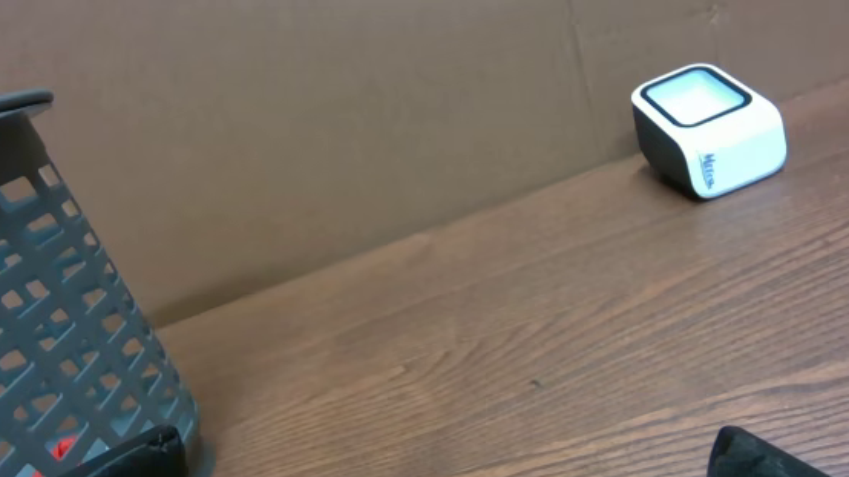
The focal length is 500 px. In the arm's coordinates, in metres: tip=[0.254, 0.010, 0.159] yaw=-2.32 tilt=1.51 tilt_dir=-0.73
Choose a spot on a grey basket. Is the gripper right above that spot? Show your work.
Grey basket: pixel (23, 321)
Spot straight below the gripper: below the image
Error right in the image: about -0.224 m
Error up in the image: about 0.141 m
Image right, in the arm's axes = (cos(yaw), sin(yaw)) = (cos(-2.32), sin(-2.32)) = (-0.681, -0.732)
Image up, in the arm's axes = (-sin(yaw), cos(yaw)) = (0.732, -0.681)
Move = error right * image right + error up * image up = -0.224 * (-0.681, -0.732) + 0.141 * (0.732, -0.681) = (0.256, 0.068) m
New position = tip + move = (0.254, 0.010) + (0.256, 0.068) = (0.510, 0.078) m
Length of the move = sqrt(0.256^2 + 0.068^2) = 0.265 m
Lined up (within 0.02 m)? 0.265 >= 0.02, so no
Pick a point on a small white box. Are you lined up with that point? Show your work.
Small white box: pixel (708, 131)
Spot straight below the gripper: below the image
Error right in the image: about 0.212 m
Error up in the image: about 0.375 m
Image right, in the arm's axes = (cos(yaw), sin(yaw)) = (cos(-2.32), sin(-2.32)) = (-0.681, -0.732)
Image up, in the arm's axes = (-sin(yaw), cos(yaw)) = (0.732, -0.681)
Move = error right * image right + error up * image up = 0.212 * (-0.681, -0.732) + 0.375 * (0.732, -0.681) = (0.130, -0.411) m
New position = tip + move = (0.254, 0.010) + (0.130, -0.411) = (0.384, -0.401) m
Length of the move = sqrt(0.130^2 + (-0.411)^2) = 0.431 m
Lined up (within 0.02 m)? 0.431 >= 0.02, so no
